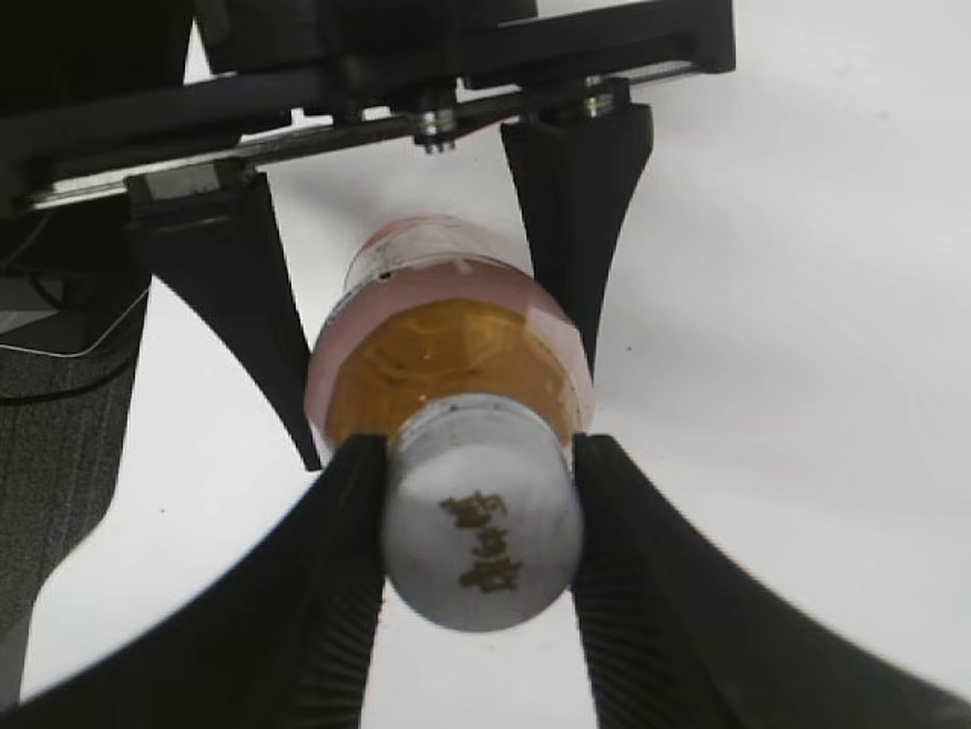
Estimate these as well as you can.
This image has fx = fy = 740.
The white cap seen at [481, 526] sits 0.021 meters from the gripper's fingertips.
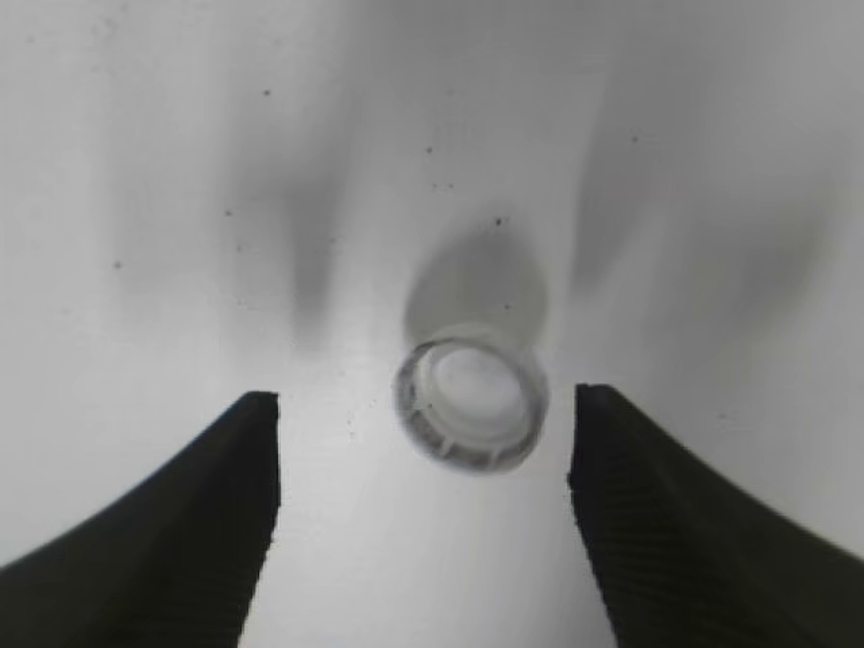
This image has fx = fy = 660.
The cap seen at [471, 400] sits 0.024 meters from the gripper's fingertips.
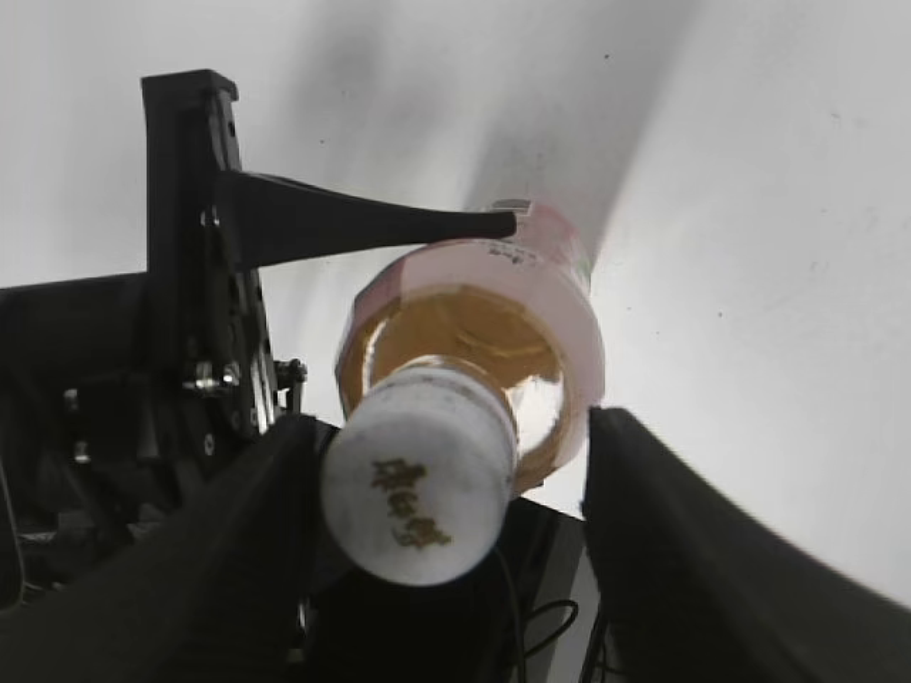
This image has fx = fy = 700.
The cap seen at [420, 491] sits 0.021 meters from the gripper's fingertips.
